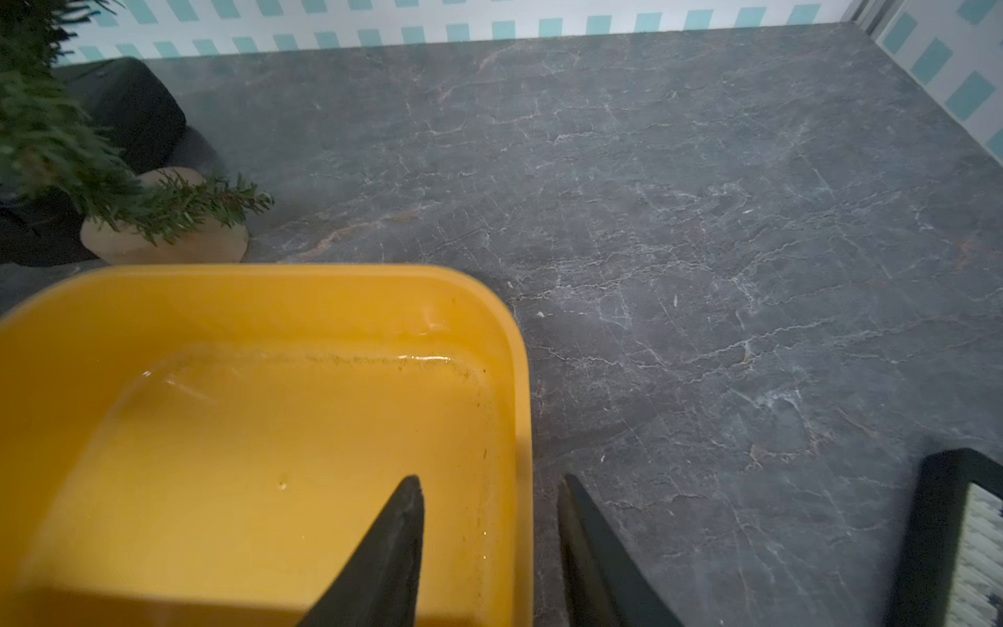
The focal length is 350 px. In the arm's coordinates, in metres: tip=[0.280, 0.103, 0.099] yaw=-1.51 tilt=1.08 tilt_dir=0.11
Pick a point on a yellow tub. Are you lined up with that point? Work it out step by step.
Yellow tub: at (224, 406)
Going straight down, the gripper lands at: (511, 532)
Offset right in the picture ≈ -0.164 m
Offset up in the picture ≈ 0.057 m
Picture right, in the arm's axes = (cos(yaw), sin(yaw)) = (cos(-1.51), sin(-1.51)) = (0.061, -0.998)
Picture up, in the arm's axes = (-sin(yaw), cos(yaw)) = (0.998, 0.061)
Move = offset right · picture right + offset up · picture up = -0.164 · (0.061, -0.998) + 0.057 · (0.998, 0.061) = (0.047, 0.167) m
Goal = tip + move = (0.280, 0.103) + (0.047, 0.167) = (0.327, 0.270) m
Distance to move = √(0.047² + 0.167²) = 0.173 m
Lined up (within 0.02 m)? 0.173 ≥ 0.02, so no
